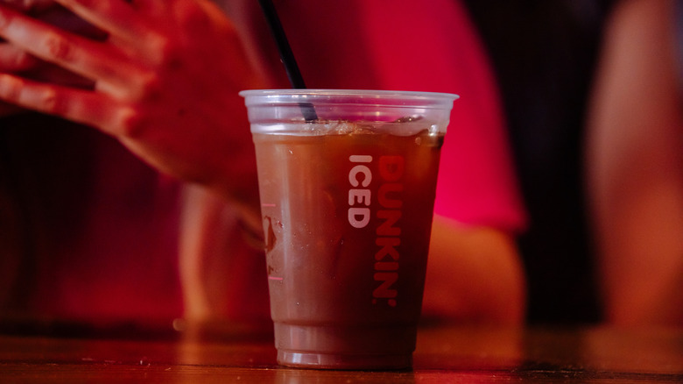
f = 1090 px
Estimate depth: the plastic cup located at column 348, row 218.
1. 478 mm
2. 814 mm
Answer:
1
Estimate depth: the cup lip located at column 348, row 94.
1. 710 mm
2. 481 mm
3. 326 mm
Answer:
2
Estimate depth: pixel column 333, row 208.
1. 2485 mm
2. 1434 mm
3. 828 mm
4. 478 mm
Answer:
4
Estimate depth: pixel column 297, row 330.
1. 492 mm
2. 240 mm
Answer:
1
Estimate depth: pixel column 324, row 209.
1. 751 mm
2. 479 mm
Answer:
2
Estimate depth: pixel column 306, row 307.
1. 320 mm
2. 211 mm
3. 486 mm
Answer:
3
